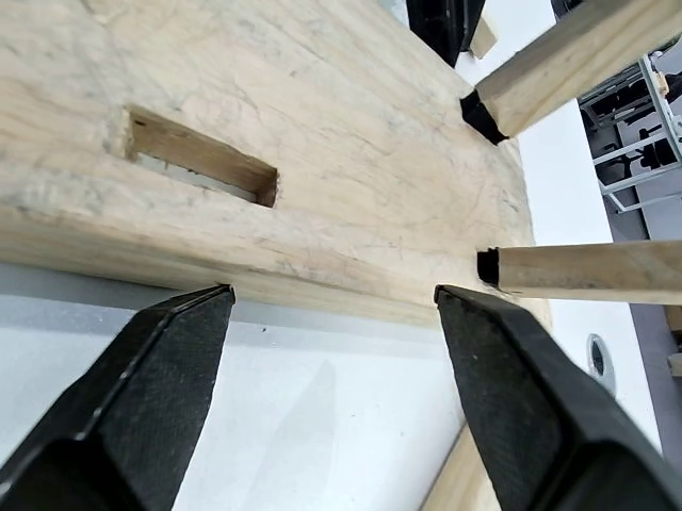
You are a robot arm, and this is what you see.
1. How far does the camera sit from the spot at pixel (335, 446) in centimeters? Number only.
11.8
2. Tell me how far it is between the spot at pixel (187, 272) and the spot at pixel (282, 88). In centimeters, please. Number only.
6.8
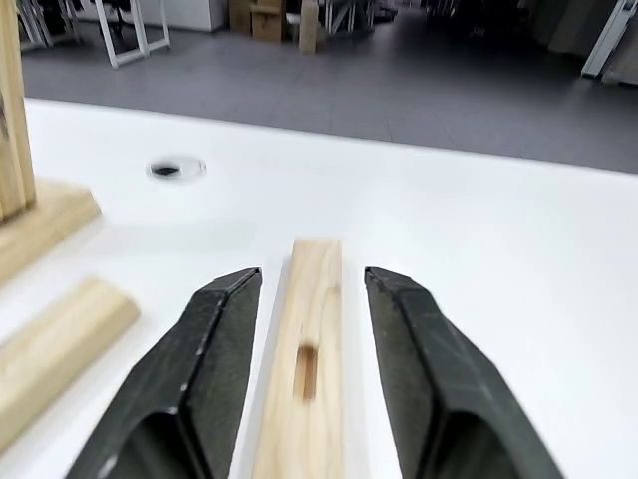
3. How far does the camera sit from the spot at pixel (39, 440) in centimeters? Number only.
13.7
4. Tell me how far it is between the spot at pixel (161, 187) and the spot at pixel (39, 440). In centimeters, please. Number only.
21.3
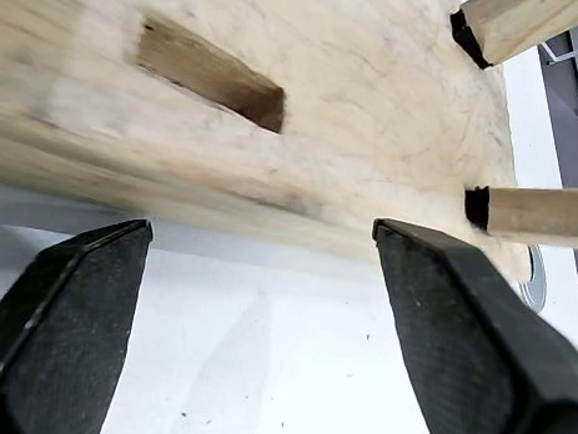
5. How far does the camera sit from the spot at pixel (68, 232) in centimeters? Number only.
8.4
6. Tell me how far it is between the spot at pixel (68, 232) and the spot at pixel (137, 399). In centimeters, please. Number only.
4.3
